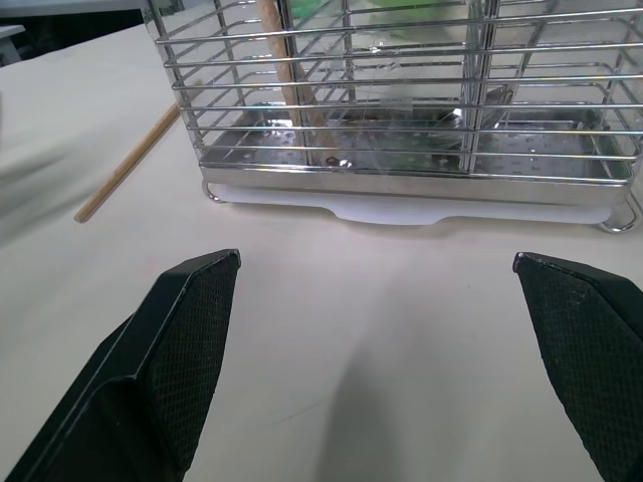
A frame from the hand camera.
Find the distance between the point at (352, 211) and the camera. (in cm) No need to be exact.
20 cm
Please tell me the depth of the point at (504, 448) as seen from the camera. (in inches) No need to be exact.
4 in
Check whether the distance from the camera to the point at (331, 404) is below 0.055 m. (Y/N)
N
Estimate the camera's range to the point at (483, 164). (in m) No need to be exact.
0.18 m
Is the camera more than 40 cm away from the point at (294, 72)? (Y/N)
N
